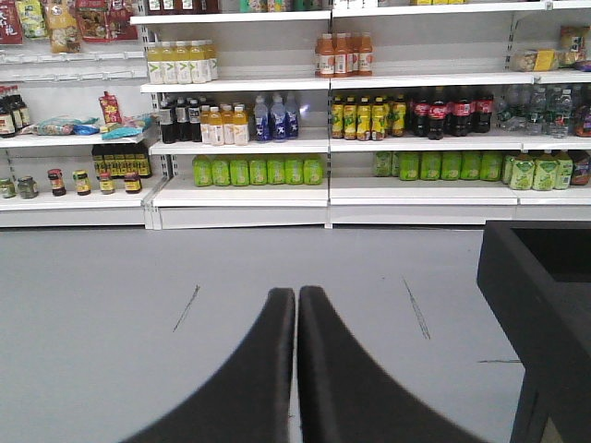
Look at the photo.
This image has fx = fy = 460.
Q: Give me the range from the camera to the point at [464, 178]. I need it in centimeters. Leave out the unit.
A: 237.3
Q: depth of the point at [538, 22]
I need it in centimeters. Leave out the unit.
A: 220.0
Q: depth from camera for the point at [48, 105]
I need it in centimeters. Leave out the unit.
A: 251.3
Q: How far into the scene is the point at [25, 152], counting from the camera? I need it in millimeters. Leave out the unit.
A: 2611
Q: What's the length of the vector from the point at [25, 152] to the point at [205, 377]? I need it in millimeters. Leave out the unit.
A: 1932
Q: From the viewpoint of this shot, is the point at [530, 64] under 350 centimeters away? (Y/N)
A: Y
